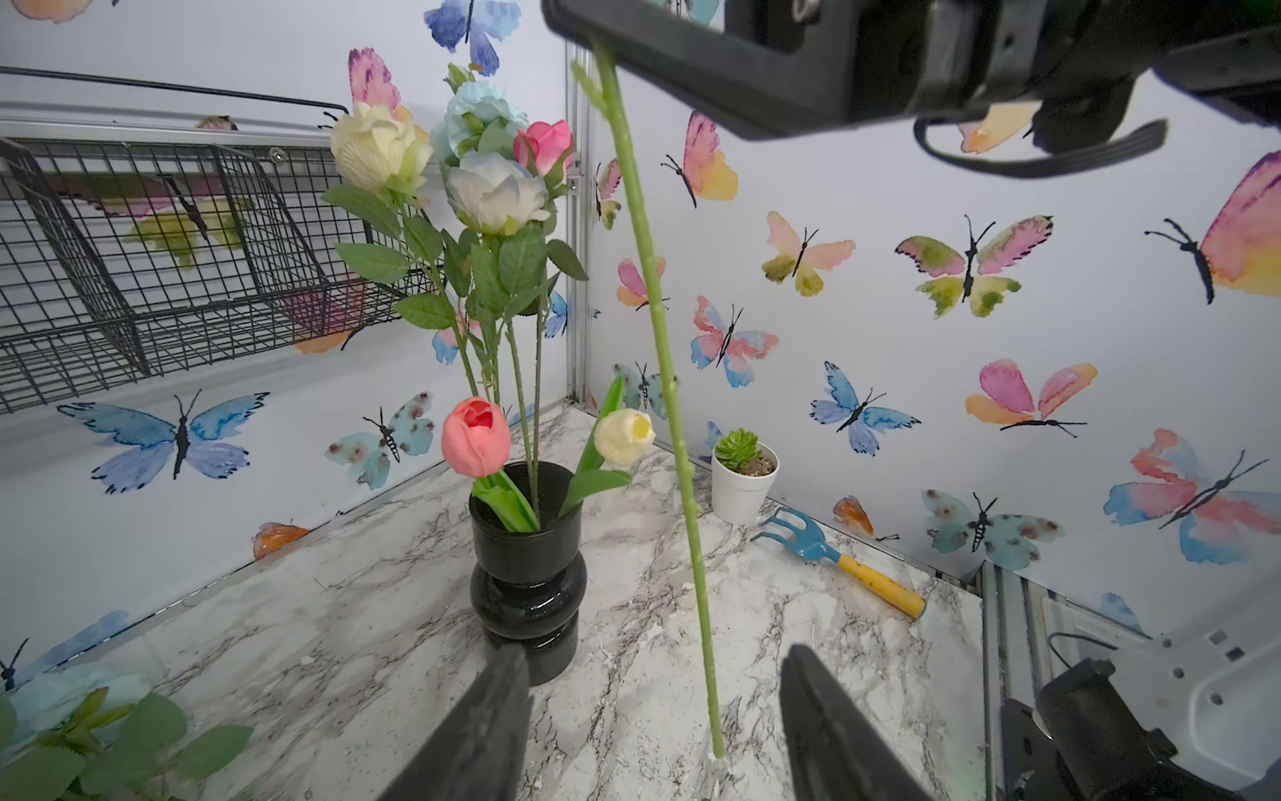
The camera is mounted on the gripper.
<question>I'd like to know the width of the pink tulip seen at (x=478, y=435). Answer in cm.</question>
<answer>3.3 cm</answer>
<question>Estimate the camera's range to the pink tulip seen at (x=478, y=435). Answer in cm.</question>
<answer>22.3 cm</answer>
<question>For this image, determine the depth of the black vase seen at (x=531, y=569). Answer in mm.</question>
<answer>354 mm</answer>
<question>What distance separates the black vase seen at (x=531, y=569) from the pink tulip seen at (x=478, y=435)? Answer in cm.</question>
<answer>16.9 cm</answer>
